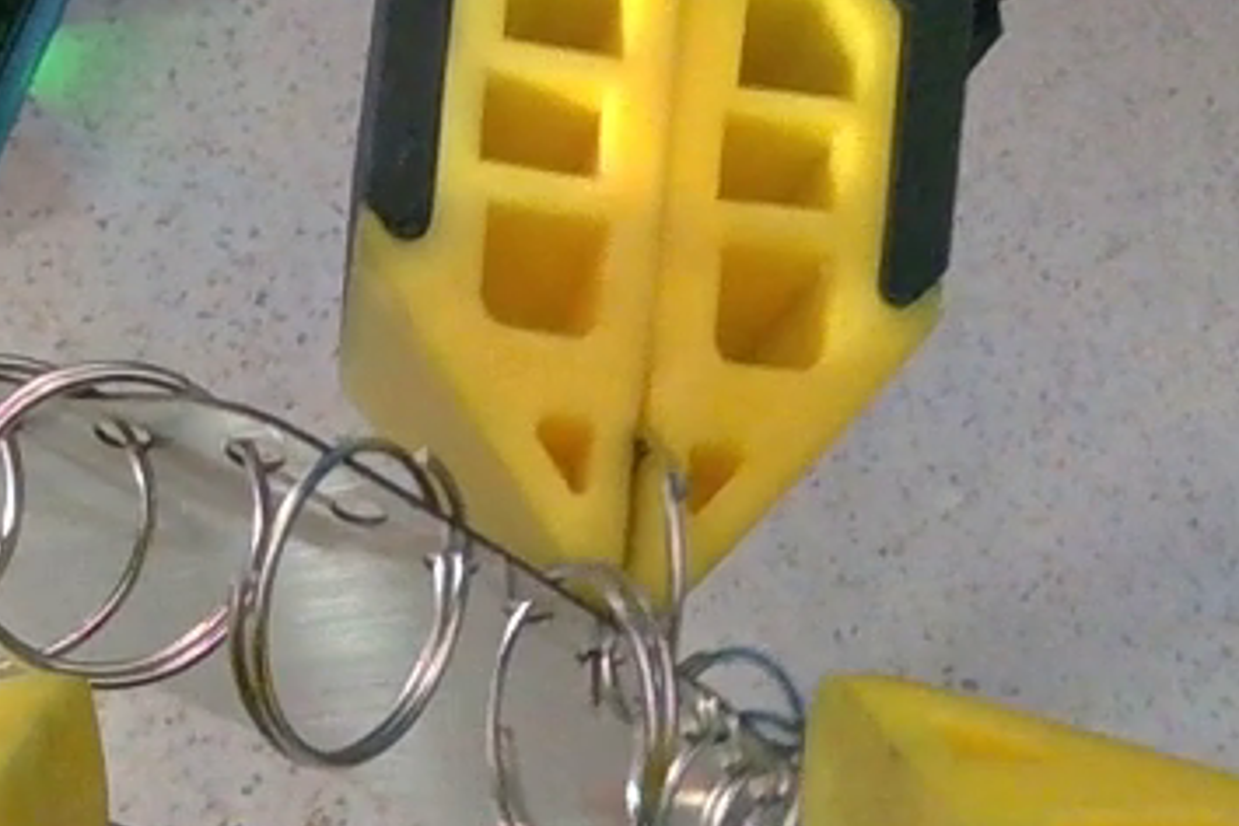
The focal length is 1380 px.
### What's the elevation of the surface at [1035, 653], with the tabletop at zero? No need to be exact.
0 inches

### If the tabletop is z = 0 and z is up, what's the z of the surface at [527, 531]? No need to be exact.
9 inches

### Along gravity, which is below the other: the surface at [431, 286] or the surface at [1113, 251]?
The surface at [1113, 251]

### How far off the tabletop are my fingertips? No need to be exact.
9 inches

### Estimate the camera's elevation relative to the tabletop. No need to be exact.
13 inches

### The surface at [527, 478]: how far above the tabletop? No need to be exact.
9 inches

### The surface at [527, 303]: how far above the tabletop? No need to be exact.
9 inches

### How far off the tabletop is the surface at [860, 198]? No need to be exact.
10 inches

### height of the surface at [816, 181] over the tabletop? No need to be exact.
10 inches

